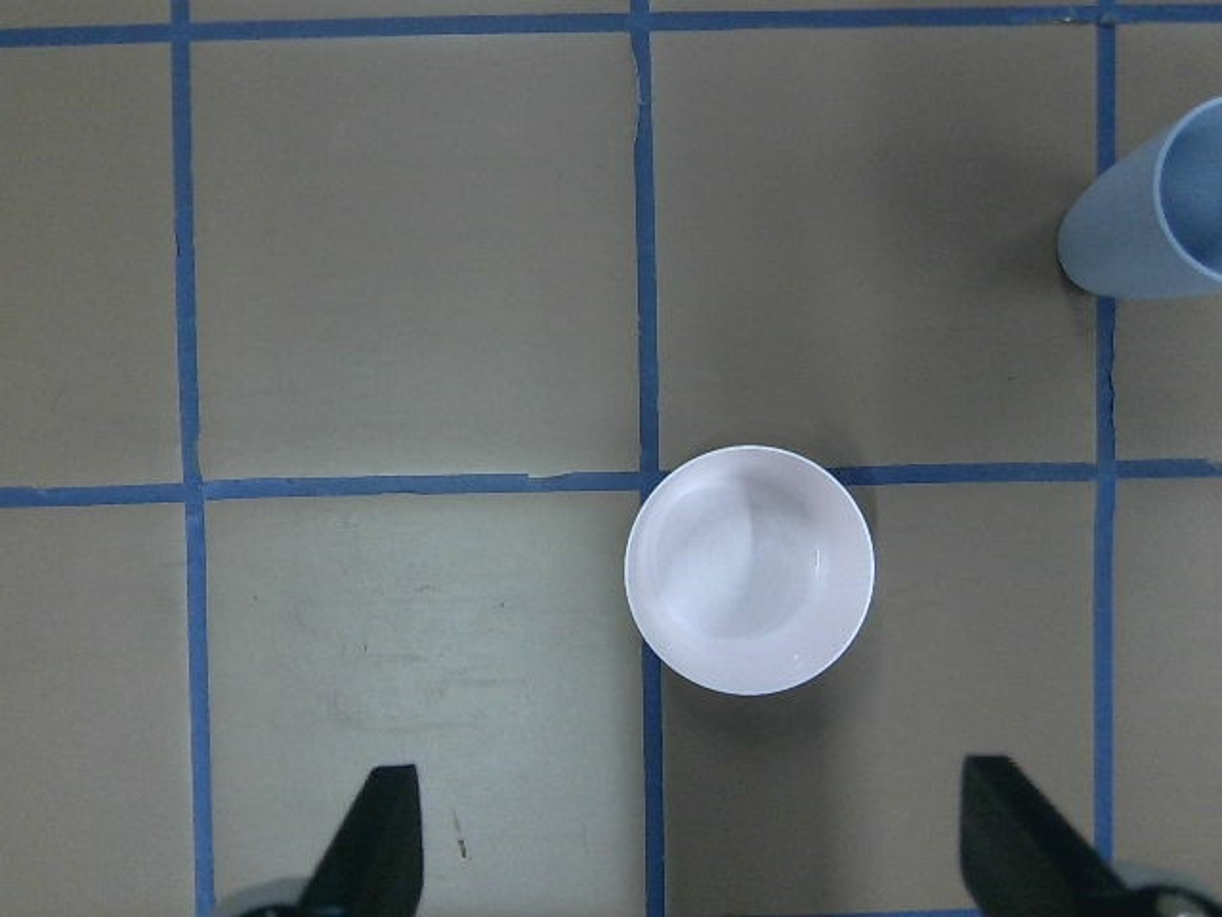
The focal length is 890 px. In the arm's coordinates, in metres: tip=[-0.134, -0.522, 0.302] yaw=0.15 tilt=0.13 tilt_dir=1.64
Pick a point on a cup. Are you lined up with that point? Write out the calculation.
Cup: at (1138, 237)
Spot straight below the gripper: (641, 588)
Offset right in the picture: about 0.216 m
Offset up in the picture: about 0.153 m
Picture right, in the arm's axes = (cos(yaw), sin(yaw)) = (cos(0.15), sin(0.15)) = (0.989, 0.149)
Picture up, in the arm's axes = (-sin(yaw), cos(yaw)) = (-0.149, 0.989)
Move = offset right * picture right + offset up * picture up = 0.216 * (0.989, 0.149) + 0.153 * (-0.149, 0.989) = (0.191, 0.184) m
New position = tip + move = (-0.134, -0.522) + (0.191, 0.184) = (0.057, -0.338) m
Distance to move = sqrt(0.191^2 + 0.184^2) = 0.265 m
Lined up (within 0.02 m)? 0.265 >= 0.02, so no
